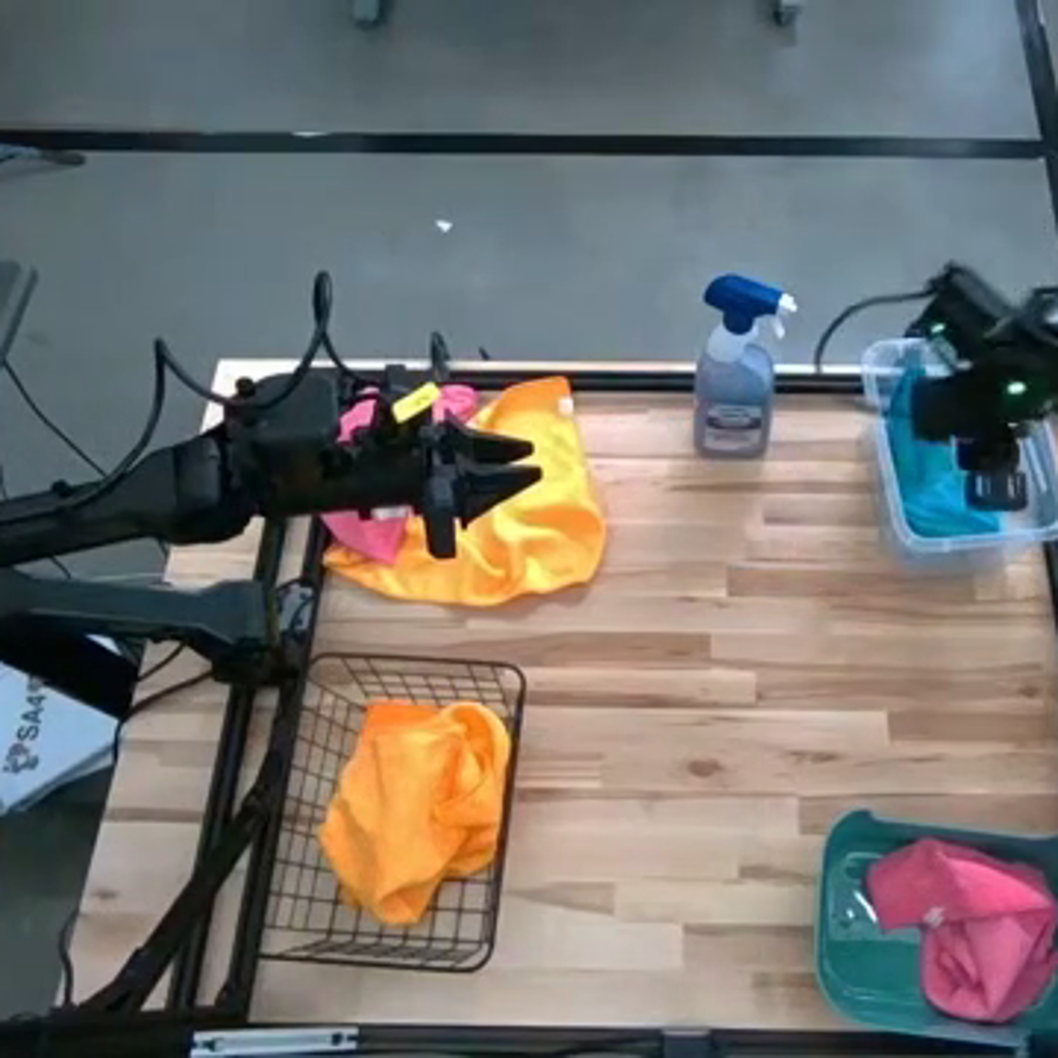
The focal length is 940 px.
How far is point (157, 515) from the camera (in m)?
0.68
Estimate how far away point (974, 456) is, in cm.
88.5
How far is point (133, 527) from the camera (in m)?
0.70
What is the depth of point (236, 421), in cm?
63.6
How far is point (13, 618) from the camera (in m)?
0.77
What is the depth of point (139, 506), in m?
0.69
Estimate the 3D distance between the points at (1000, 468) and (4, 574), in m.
0.86
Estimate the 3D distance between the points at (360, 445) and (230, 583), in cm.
28.4
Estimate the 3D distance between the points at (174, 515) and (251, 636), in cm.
25.5
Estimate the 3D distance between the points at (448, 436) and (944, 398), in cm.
44.2
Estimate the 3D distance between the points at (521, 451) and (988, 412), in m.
0.41
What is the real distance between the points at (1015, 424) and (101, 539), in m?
0.76
